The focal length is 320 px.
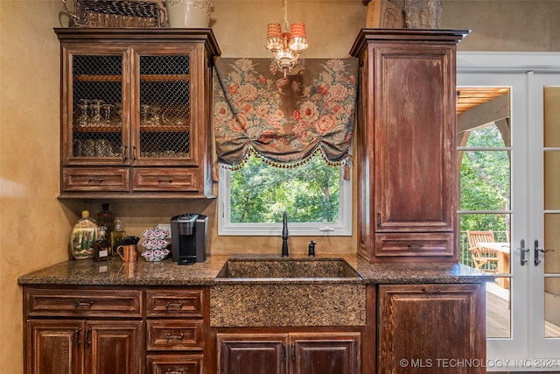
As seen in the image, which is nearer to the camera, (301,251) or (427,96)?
(427,96)

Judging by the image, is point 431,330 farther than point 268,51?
No

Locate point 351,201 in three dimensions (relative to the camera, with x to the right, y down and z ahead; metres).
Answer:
(0.53, 0.10, 2.43)

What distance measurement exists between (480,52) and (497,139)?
25.6 inches

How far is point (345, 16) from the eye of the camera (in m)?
2.43

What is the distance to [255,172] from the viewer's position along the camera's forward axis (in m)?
2.48

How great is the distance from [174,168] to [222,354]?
1.13m

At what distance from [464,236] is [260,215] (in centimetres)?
154

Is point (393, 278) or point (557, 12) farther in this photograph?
point (557, 12)

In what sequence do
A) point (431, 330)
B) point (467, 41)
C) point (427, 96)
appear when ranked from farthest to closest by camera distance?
point (467, 41)
point (427, 96)
point (431, 330)

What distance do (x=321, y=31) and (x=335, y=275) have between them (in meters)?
1.78

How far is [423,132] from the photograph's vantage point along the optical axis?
203 centimetres

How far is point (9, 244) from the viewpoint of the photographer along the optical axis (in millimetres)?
1688

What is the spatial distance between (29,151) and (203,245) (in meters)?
1.12

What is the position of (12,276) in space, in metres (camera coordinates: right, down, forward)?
(-1.40, 0.47, 1.70)

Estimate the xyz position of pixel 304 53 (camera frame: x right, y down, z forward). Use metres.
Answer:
(0.18, -0.99, 2.41)

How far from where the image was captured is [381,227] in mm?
2039

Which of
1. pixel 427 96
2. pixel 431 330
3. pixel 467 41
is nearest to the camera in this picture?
pixel 431 330

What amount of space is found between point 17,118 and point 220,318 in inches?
60.1

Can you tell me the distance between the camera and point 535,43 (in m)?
2.42

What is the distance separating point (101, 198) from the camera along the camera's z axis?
210 cm

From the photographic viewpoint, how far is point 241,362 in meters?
1.71

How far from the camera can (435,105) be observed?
204cm
